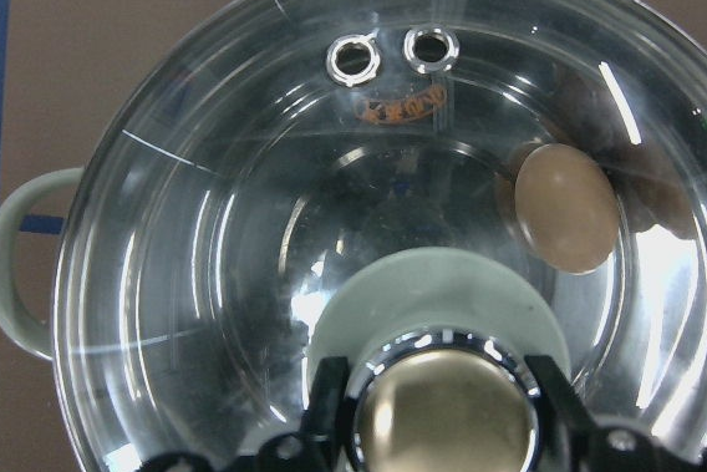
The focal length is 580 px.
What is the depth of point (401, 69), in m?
0.233
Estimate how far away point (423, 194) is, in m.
0.287
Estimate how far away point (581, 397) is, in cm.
25.6
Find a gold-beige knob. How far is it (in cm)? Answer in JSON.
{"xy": [442, 416], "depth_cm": 12.9}
